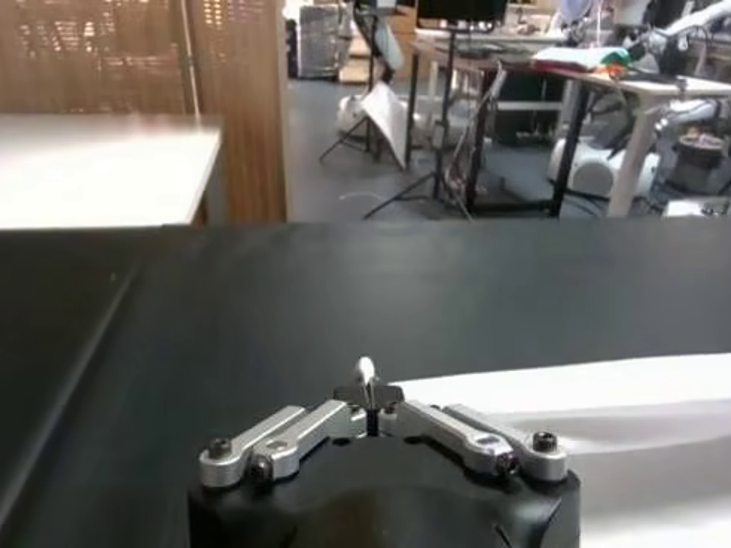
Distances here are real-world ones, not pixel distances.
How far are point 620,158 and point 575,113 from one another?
0.601 m

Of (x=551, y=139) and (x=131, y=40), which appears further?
(x=551, y=139)

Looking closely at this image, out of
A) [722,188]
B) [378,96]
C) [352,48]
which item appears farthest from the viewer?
[352,48]

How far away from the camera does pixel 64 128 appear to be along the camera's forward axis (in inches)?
36.04

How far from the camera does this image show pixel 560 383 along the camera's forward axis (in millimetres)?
353

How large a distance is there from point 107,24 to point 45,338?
97.8 centimetres

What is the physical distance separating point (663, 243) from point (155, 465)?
566 millimetres

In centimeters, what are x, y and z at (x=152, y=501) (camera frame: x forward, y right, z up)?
(26.7, -11.9, -12.7)

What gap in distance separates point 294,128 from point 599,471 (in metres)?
4.026

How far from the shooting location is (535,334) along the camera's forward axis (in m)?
0.413

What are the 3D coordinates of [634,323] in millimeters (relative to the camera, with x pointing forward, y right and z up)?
(432, 235, -44)

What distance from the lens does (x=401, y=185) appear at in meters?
2.987

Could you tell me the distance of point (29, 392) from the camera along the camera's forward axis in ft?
1.079

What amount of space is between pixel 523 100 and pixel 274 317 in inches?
154.58

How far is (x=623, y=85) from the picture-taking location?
1.549 meters

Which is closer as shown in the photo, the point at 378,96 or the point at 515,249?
the point at 515,249

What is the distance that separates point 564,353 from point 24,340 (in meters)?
0.430

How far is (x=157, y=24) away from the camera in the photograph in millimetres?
1095

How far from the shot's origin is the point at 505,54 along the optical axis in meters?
2.348

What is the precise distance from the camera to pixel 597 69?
5.583 feet

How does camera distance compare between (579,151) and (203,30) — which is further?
(579,151)

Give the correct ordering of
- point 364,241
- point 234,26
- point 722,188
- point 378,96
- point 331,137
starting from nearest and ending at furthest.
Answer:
point 364,241 < point 234,26 < point 722,188 < point 378,96 < point 331,137

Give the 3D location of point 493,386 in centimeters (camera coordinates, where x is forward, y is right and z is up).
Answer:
(34.4, 8.9, -7.8)
